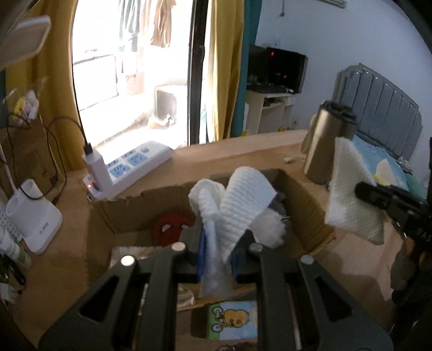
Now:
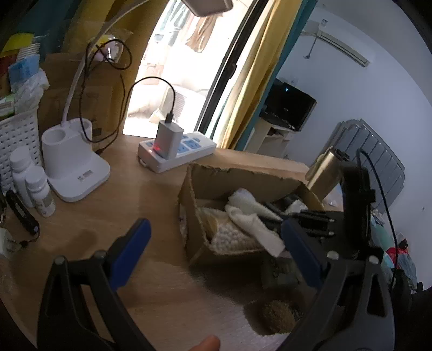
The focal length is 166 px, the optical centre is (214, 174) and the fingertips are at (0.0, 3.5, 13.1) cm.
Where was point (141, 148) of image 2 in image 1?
[84, 184]
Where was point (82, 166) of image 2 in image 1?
[41, 221]
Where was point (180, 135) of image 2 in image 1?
[101, 163]
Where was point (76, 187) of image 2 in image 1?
[40, 241]
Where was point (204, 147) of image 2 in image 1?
[151, 157]
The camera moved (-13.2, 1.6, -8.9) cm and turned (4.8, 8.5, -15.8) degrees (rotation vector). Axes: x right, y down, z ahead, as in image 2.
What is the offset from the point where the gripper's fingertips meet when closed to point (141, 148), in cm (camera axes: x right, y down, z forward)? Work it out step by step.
Same point in image 1: (84, 184)
Lens distortion: too large to triangulate
Estimated depth ≈ 28.6 cm
Right of the camera ≈ -13.6 cm
Down from the camera ≈ -4.9 cm
Offset = (right, down, depth) - fingertips = (-13.6, -4.9, 28.6) - (0.0, 3.5, 13.1) = (-13.6, -8.4, 15.5) cm
If I closed now, would that point be between the fingertips? no
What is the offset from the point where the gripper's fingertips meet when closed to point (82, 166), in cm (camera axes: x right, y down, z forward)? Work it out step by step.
Same point in image 1: (41, 221)
Lens distortion: too large to triangulate
Estimated depth ≈ 19.7 cm
Right of the camera ≈ -20.4 cm
Down from the camera ≈ -1.2 cm
Offset = (right, down, depth) - fingertips = (-20.4, -1.2, 19.7) - (0.0, 3.5, 13.1) = (-20.4, -4.7, 6.6) cm
If I closed now, would that point be between the fingertips? no
